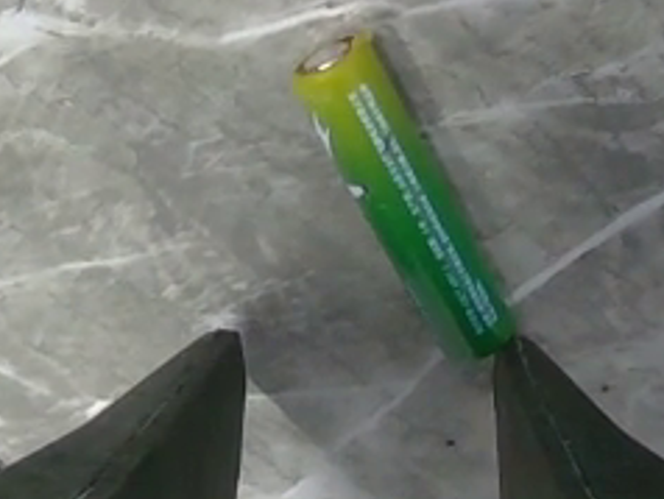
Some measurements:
Operator: In the real world, how wide is the slim green battery (centimeters)? No need to be exact. Number only.
Robot: 1
